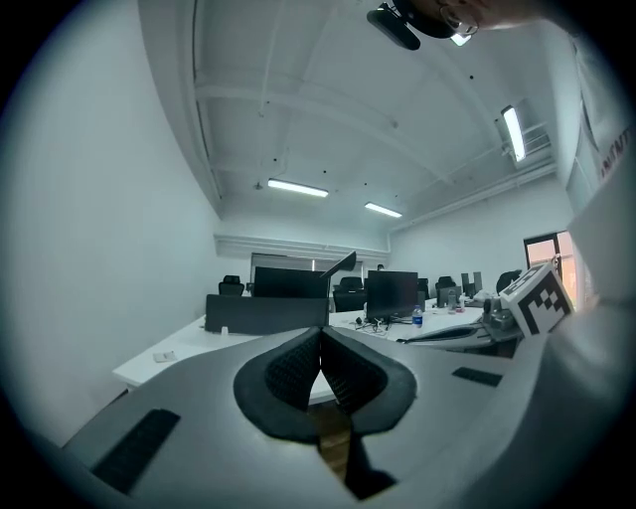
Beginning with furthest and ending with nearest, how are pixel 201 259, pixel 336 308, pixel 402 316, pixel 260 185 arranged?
1. pixel 260 185
2. pixel 201 259
3. pixel 336 308
4. pixel 402 316

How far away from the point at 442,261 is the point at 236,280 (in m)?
4.94

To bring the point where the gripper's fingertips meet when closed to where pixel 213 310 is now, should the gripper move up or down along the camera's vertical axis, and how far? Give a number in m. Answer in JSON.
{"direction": "down", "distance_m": 0.302}

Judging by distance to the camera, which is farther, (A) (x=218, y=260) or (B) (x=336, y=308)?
(A) (x=218, y=260)

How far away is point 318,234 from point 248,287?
2299 mm

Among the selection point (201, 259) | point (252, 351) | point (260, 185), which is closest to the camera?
point (252, 351)

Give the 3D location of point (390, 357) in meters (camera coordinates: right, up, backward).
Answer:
(0.033, -0.048, -0.057)

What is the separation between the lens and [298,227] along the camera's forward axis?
4044 mm

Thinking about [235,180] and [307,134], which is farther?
[235,180]

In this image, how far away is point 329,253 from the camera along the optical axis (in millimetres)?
4227

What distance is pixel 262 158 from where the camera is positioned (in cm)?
265.4

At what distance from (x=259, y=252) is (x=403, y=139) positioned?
13.344ft

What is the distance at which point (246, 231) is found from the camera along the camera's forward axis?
3.58 m

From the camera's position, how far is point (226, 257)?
351.8 centimetres

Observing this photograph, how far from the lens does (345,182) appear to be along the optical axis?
336.9 cm

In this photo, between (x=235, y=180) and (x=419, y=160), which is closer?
(x=419, y=160)

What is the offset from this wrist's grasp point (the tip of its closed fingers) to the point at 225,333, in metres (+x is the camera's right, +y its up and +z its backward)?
(-0.584, -0.441, -0.661)

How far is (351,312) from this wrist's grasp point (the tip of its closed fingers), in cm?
170.4

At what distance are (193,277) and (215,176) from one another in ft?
7.51

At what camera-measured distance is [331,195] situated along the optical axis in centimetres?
383.2

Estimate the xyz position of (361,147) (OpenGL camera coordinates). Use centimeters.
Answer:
(79.2, 197.4, -240.6)

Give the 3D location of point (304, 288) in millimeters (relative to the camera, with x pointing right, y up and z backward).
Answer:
(-114, -287, -1185)

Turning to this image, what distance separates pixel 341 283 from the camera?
211.2 centimetres

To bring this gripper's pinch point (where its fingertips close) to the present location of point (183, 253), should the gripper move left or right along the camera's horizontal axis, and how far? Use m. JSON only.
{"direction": "left", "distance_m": 1.969}

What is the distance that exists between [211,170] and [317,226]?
296.4 centimetres

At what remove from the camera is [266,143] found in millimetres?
2323

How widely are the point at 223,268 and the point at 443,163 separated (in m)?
5.68
